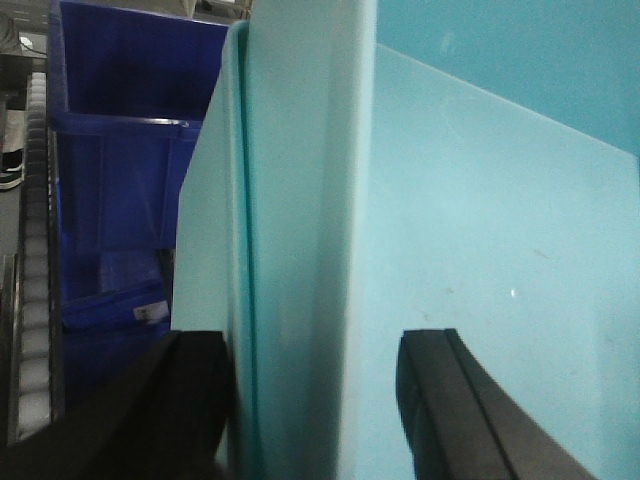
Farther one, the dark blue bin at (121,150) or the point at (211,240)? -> dark blue bin at (121,150)
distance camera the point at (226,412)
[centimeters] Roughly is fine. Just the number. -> 11
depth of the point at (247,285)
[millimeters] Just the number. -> 126
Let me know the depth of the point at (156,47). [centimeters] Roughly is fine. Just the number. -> 82
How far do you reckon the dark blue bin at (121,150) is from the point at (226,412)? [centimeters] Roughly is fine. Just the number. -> 43
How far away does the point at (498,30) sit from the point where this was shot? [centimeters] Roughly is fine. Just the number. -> 23
